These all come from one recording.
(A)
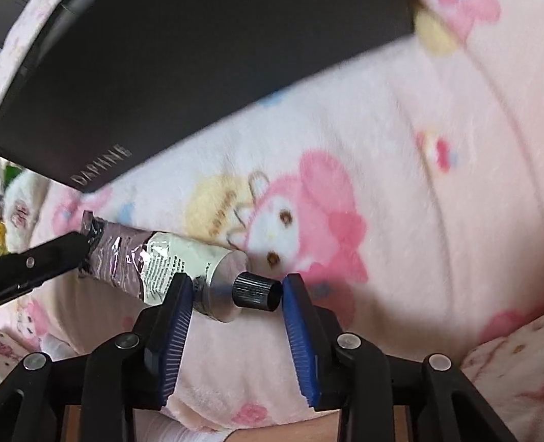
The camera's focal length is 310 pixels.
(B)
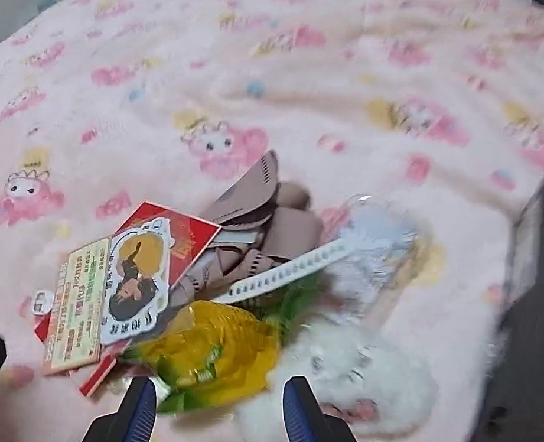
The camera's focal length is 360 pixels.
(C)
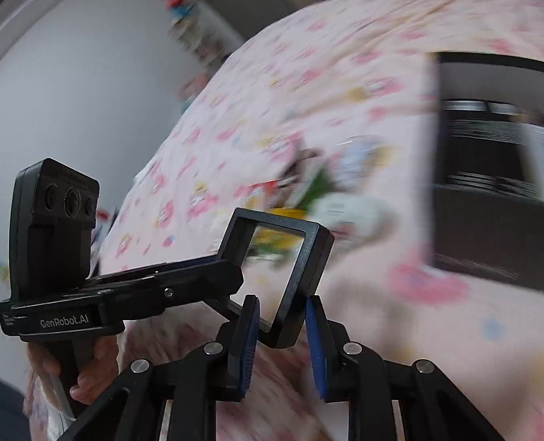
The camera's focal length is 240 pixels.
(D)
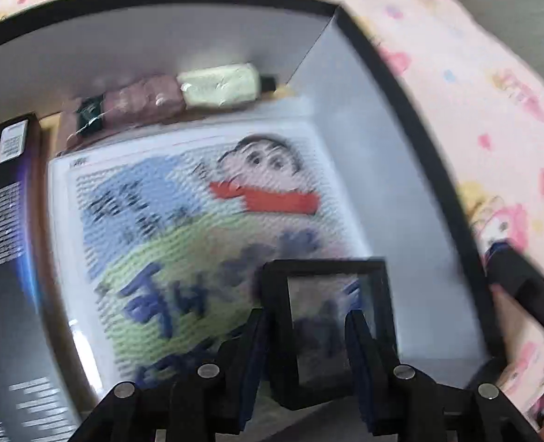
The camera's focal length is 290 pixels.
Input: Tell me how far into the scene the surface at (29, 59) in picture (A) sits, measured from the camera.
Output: 20.2 centimetres.
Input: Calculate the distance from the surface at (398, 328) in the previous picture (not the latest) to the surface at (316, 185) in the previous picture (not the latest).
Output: 18.0 centimetres.
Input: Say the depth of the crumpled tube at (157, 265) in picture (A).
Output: 14.0 centimetres.
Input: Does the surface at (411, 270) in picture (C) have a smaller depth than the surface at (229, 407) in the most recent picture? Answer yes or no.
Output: No.
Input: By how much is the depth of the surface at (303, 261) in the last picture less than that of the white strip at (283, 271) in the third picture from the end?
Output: 6.2 centimetres.
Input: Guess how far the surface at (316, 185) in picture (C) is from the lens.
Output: 28.2 centimetres.
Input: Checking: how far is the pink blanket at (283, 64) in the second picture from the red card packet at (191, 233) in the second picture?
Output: 24.0 centimetres.
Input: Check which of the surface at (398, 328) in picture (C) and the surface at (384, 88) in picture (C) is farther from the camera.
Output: The surface at (384, 88) in picture (C).
